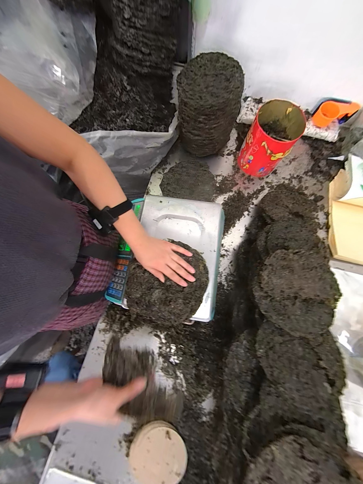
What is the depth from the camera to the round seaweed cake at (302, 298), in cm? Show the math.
Opposite edges: (253, 293), (341, 293)
Physical span parallel to the image plane ≈ 22.2 cm
Apparent span = 341 - 253 = 88 px
Focal length ≈ 160 px
Distance = focal length * physical span / apparent span = 160 * 22.2 / 88 = 40.4 cm
